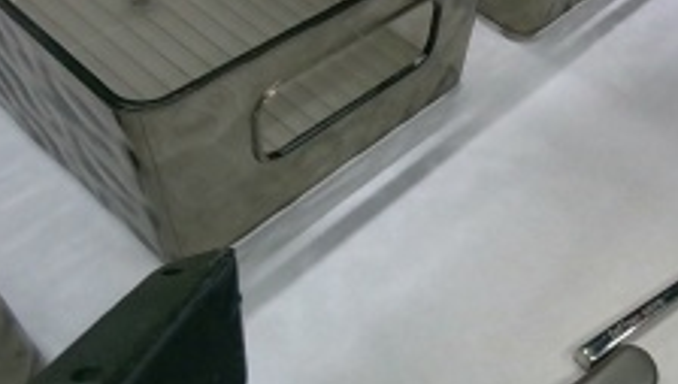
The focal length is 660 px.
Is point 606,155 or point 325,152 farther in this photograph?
point 606,155

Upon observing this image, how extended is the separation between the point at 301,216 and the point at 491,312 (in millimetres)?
77

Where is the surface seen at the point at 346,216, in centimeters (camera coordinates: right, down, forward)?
(0.4, 0.9, 24.3)

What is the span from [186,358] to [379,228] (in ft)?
0.534

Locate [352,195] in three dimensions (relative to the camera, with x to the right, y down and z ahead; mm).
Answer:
(6, 1, 249)

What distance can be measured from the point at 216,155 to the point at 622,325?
14.4 centimetres

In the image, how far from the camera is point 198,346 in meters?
0.084

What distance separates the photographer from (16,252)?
0.230 metres

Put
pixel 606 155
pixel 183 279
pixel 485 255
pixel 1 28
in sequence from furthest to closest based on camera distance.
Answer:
pixel 606 155
pixel 485 255
pixel 1 28
pixel 183 279

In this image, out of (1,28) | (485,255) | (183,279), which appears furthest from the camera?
(485,255)

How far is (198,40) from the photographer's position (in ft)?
0.977

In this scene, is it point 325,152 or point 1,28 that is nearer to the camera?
point 1,28

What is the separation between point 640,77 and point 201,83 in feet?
0.719

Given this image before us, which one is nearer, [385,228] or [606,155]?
[385,228]

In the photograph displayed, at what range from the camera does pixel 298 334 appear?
0.212m

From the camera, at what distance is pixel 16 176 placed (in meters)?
0.250

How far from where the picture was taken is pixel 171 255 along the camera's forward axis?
0.719ft

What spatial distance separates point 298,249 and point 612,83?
0.171 meters

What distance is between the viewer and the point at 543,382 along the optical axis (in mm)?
202

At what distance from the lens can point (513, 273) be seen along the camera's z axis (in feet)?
0.750

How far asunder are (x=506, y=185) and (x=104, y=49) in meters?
0.174

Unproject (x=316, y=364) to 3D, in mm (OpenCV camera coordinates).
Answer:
(-7, 54, 206)

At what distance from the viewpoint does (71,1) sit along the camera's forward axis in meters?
0.310
